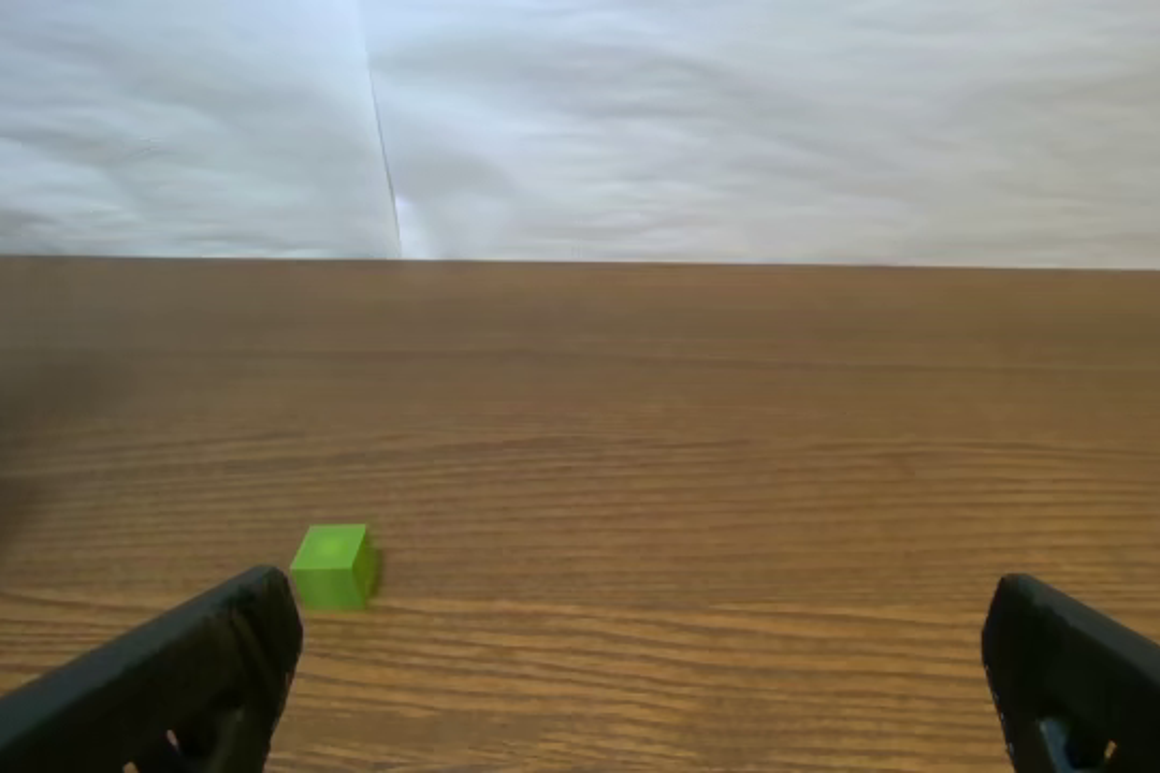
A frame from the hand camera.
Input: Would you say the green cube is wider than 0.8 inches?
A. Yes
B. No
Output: A.
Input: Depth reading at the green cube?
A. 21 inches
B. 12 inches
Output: B.
